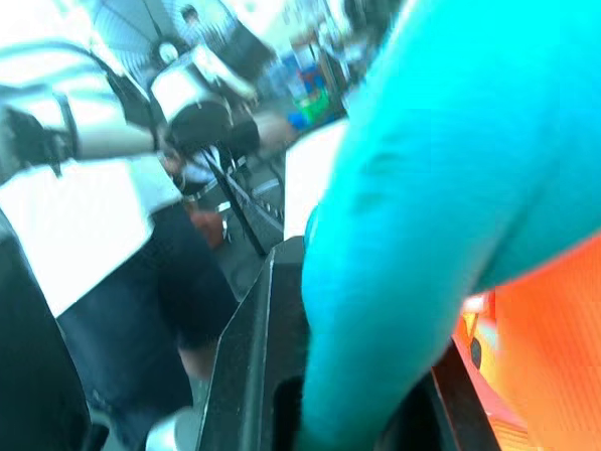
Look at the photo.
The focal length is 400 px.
Estimate the distance from the camera to point <277, 286>. I need it in cm. 6.8 centimetres
Report the depth value at point <383, 426>. I need it in cm. 6.2 centimetres
please estimate depth for point <94, 135>
I need it in cm. 34.7 centimetres
Taking depth into account, what's the distance between point <36, 137> and point <383, 426>, in cm? 35.6 centimetres
Between point <36, 137> and point <282, 346>, which is at greater depth? Point <36, 137>
What's the distance from my viewpoint to point <396, 306>, in cm? 5.3 centimetres
